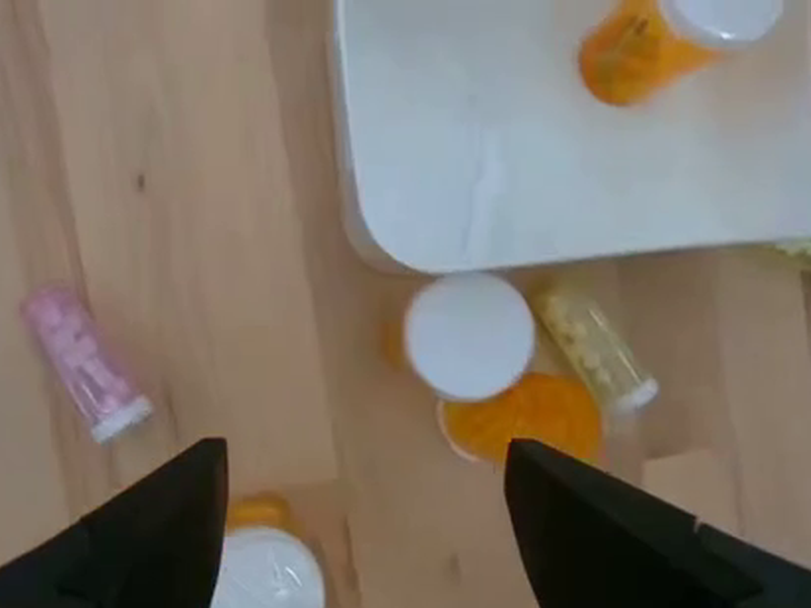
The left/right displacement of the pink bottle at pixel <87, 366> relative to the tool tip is 10.4 cm to the left.
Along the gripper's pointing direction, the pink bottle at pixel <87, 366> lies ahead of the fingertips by 14.3 cm.
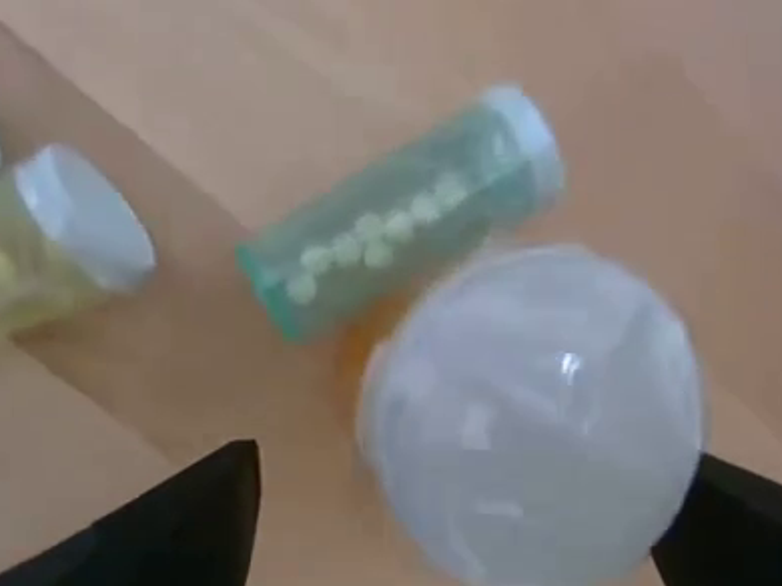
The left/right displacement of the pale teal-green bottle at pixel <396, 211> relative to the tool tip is 1.0 cm to the left.
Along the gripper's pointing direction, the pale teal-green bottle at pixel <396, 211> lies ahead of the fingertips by 3.7 cm.
